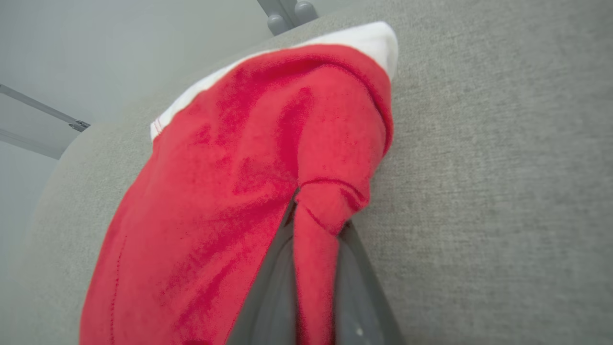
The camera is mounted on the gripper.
Question: does the camera sit more than 5.6 centimeters from the spot at <514, 39>
Write 1 for yes and 0 for no.
Answer: 1

Question: Would you say the garment @ <230, 167> lies more than 20 centimeters from where the camera is? Write 1 for yes and 0 for no.
Answer: 0

